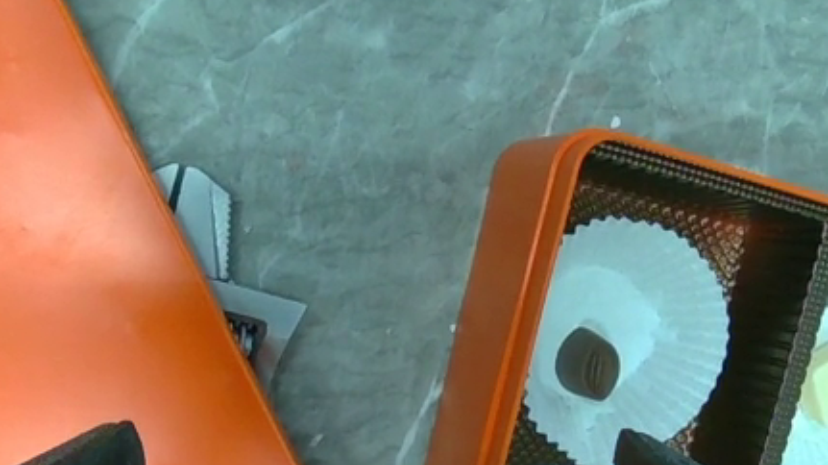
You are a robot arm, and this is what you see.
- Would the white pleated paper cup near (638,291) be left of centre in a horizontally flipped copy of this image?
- Yes
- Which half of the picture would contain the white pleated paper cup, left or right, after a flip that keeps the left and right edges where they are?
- Right
